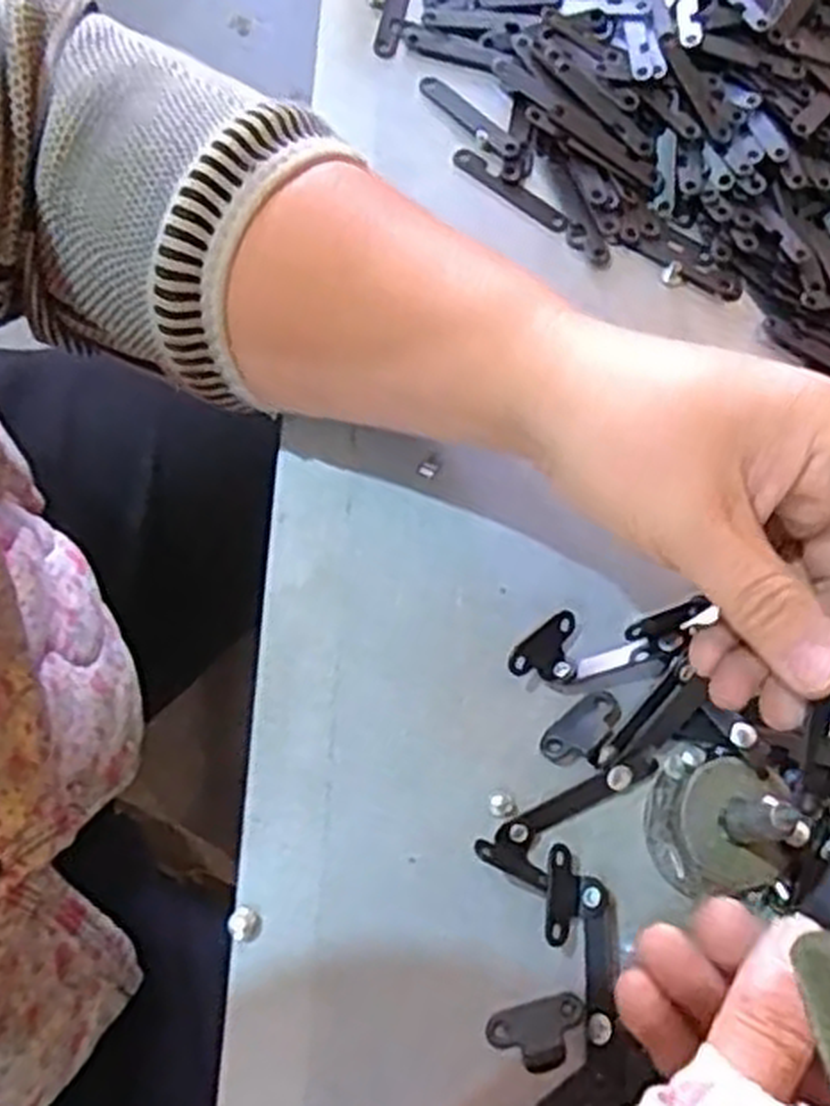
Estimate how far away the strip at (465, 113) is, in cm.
39.4
